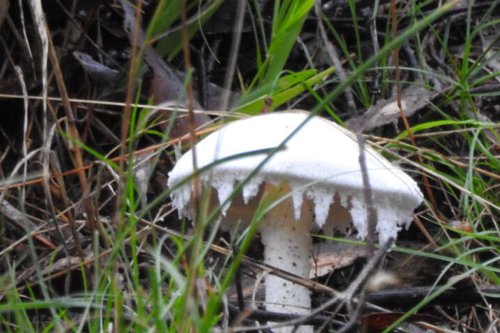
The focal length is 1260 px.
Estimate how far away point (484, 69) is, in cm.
70.2
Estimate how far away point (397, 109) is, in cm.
63.9
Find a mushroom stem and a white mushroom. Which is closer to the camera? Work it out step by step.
Mushroom stem: pixel (290, 260), depth ≈ 53.4 cm
White mushroom: pixel (293, 193), depth ≈ 45.9 cm
Compare the depths: 45.9 < 53.4
Closer to the camera: white mushroom
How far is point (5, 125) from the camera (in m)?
0.620
